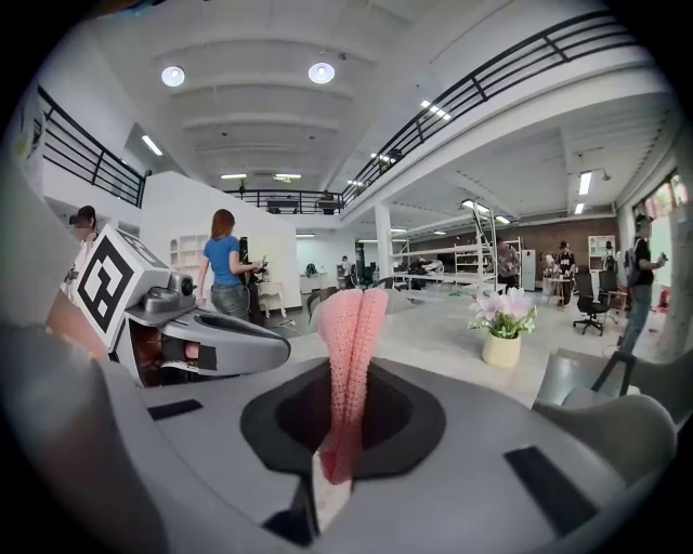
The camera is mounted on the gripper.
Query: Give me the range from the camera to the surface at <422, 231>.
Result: The surface at <422, 231> sits about 9 ft away.
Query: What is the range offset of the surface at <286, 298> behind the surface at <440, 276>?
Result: Estimated 4 ft.
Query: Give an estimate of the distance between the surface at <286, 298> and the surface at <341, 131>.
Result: 17 ft or so.
